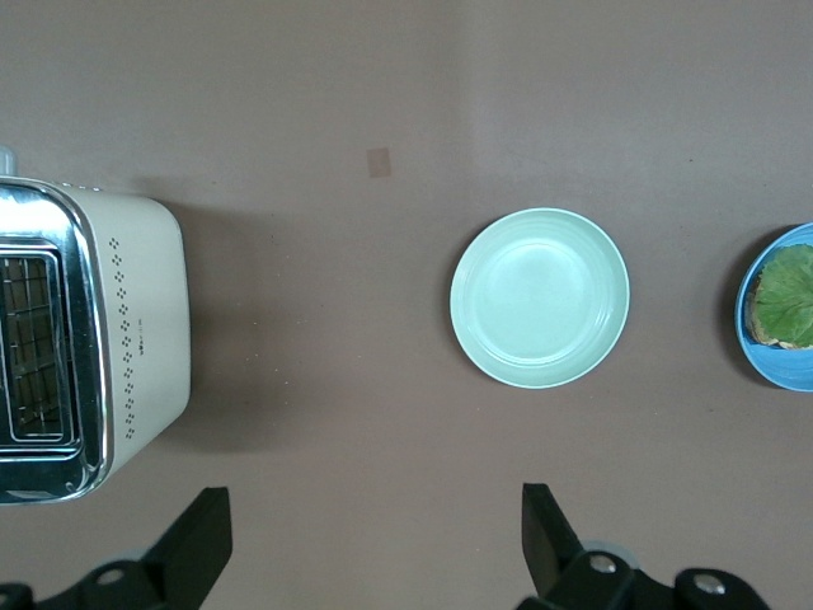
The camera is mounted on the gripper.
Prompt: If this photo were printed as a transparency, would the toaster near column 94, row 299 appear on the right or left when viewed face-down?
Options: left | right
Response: right

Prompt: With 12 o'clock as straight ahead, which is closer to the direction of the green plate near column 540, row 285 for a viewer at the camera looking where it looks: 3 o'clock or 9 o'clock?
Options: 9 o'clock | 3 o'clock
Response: 3 o'clock

